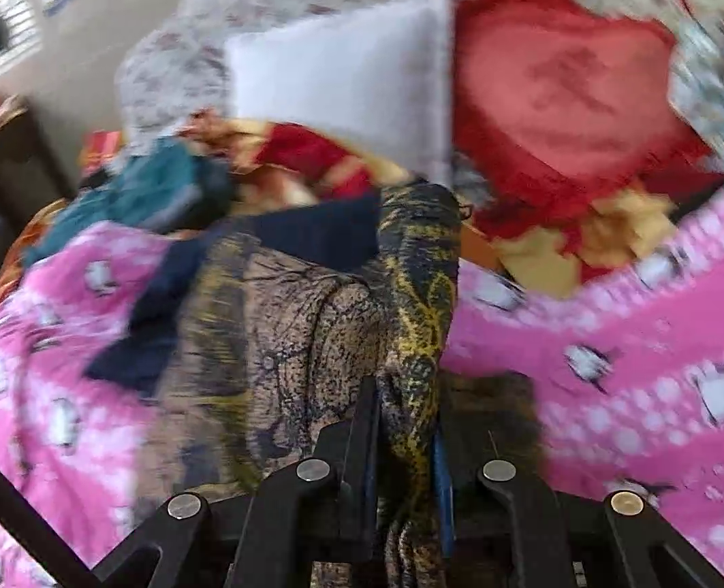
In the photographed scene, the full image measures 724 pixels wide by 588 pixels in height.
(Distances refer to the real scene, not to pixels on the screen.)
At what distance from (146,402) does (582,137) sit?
0.560m

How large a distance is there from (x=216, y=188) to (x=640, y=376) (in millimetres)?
584

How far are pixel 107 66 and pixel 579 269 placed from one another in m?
1.545

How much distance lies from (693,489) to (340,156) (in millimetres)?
513

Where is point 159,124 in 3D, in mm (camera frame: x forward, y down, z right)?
(813, -374, -467)

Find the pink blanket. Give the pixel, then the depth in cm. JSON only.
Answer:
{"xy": [712, 355], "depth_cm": 23.0}

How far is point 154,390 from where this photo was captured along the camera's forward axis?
29.2 cm

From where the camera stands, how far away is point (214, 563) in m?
0.065

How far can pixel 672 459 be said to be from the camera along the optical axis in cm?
21.0

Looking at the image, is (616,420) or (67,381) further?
(67,381)

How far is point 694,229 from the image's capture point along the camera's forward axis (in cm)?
27.0

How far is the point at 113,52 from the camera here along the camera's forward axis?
1.070 m

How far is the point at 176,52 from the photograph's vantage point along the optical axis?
73.1cm

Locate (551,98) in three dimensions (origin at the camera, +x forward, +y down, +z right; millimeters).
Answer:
(477, -264, 251)

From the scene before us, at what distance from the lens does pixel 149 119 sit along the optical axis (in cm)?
81.6

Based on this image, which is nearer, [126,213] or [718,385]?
[718,385]

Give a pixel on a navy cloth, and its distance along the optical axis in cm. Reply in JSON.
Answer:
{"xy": [305, 233], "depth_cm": 35.5}

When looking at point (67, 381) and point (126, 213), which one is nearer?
point (67, 381)

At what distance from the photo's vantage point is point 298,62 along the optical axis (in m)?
0.587
